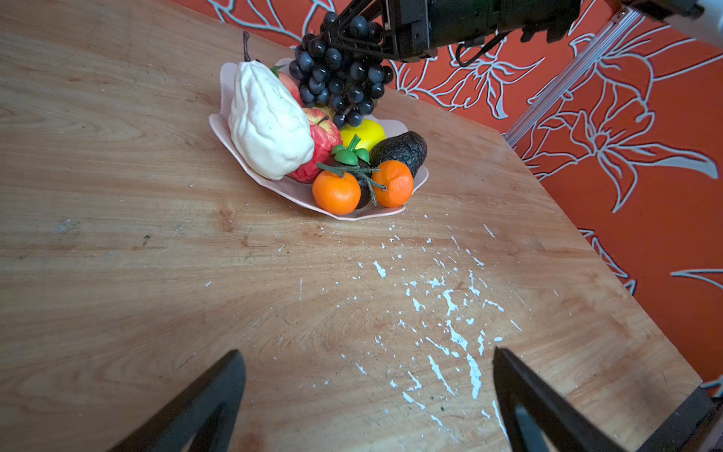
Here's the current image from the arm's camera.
The up/down offset of the yellow lemon at pixel [370, 130] from the tool axis, in the gripper frame, is 3.7 cm up.
Compared with the fingertips, the yellow lemon at pixel [370, 130] sits off to the side by 0.6 cm to the right.
From the end effector fingertips to the dark avocado at pixel [405, 148] it is 22.5 cm.
